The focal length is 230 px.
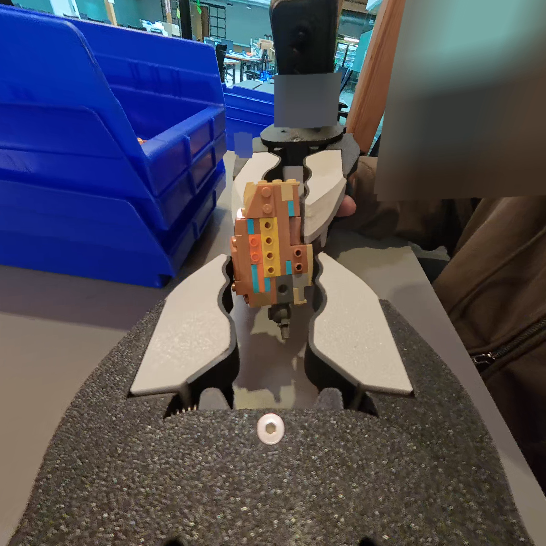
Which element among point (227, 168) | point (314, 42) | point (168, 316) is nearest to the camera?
point (168, 316)

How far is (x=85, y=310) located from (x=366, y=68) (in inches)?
69.35

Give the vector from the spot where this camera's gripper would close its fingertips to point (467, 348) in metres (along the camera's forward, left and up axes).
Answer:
(0.098, -0.206, -0.089)

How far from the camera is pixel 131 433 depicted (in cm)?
5.2

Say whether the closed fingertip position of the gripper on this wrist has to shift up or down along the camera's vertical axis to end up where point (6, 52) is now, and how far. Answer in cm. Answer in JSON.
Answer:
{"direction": "up", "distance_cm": 8.9}

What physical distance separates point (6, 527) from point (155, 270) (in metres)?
0.157

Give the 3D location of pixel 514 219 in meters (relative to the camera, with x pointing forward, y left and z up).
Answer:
(0.218, -0.230, 0.051)

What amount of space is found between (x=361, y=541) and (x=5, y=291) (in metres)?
0.300

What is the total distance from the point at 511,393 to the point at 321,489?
0.272m

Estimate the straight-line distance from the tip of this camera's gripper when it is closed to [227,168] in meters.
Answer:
0.400

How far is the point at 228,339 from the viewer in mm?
75

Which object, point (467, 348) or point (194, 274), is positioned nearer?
point (194, 274)

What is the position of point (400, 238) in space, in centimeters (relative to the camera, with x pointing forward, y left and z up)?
(35.9, -20.0, 5.4)

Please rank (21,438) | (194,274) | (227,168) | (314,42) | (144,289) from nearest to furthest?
(194,274) → (21,438) → (314,42) → (144,289) → (227,168)

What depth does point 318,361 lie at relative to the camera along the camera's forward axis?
0.229 ft

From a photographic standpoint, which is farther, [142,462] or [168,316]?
[168,316]

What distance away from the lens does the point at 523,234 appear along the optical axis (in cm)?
21.1

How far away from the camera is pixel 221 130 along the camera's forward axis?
27.6cm

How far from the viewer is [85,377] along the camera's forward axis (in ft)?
0.531

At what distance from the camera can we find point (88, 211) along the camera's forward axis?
6.24 inches

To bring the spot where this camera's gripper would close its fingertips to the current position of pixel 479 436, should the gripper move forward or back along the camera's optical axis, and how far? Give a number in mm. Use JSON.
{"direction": "back", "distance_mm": 92}

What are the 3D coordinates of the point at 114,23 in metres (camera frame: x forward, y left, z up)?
(4.662, 3.227, 5.073)

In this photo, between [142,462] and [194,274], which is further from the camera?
[194,274]

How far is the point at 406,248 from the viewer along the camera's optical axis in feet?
1.122

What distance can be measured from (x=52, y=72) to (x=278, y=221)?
12.4cm

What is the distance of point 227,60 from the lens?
189.35 inches

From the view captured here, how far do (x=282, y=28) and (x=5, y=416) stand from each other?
1.011 ft
